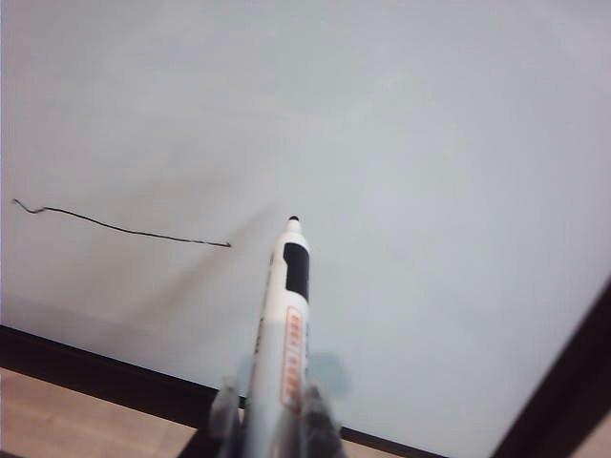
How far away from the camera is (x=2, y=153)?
0.30m

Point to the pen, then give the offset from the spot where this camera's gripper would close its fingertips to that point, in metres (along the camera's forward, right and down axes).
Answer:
[283, 335], offset (0.015, 0.002, -0.010)

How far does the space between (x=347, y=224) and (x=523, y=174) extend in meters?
0.10

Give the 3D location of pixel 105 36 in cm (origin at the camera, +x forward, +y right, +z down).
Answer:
(22.8, -10.7, -10.0)

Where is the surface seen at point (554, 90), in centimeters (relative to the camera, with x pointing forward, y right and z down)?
(18.1, 10.1, -5.7)

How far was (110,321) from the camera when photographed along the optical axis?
0.38 m

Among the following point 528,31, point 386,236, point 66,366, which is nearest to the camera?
point 528,31

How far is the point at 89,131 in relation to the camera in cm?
26.8

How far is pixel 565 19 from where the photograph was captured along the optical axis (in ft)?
0.54

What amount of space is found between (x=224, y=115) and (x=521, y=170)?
15.2 centimetres

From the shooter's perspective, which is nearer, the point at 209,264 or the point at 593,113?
the point at 593,113

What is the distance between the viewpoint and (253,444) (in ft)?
0.28

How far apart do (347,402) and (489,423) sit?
0.341ft

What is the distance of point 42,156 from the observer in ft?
0.95

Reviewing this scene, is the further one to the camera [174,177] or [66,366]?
[66,366]

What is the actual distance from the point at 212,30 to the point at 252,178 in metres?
0.08

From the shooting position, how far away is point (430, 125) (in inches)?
8.05

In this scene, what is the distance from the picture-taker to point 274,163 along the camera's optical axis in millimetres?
242
